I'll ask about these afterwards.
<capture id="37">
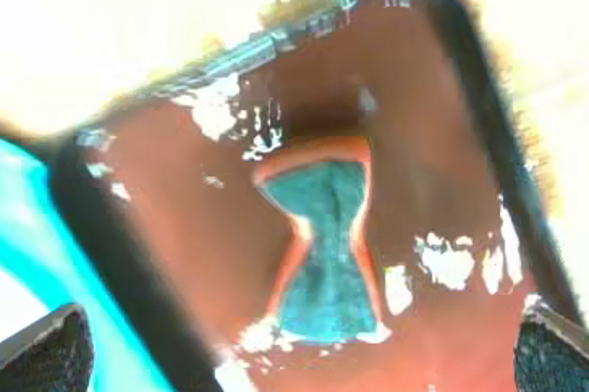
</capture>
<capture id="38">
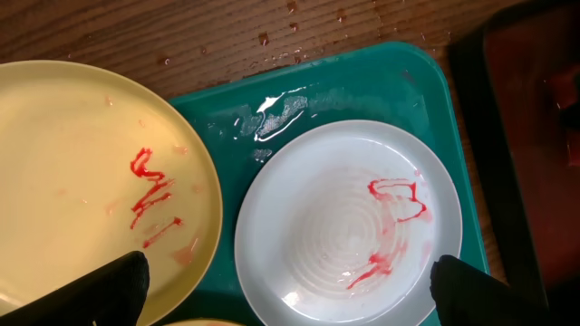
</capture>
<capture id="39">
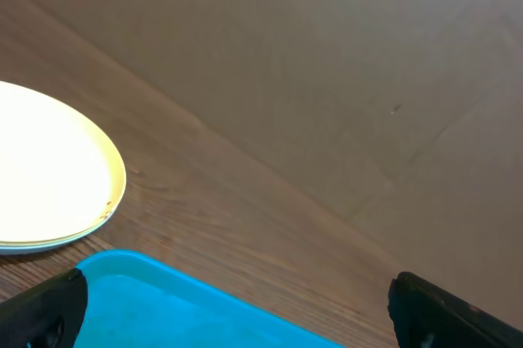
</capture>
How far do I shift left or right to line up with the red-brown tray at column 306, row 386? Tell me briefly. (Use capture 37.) Close to 2 millimeters to the right.
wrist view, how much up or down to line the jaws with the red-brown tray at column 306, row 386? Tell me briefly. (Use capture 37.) Roughly 167 millimeters down.
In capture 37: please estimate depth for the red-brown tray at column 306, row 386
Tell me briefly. Its depth is about 283 millimeters.
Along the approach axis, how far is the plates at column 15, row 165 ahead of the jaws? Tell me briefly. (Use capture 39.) Approx. 179 millimeters.
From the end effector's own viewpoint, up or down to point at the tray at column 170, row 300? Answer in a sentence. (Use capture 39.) Head down to aim at the tray at column 170, row 300.
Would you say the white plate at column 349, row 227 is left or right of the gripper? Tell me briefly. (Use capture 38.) Pretty sure it's right.
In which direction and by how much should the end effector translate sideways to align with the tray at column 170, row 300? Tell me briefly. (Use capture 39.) 59 millimeters to the left or so.
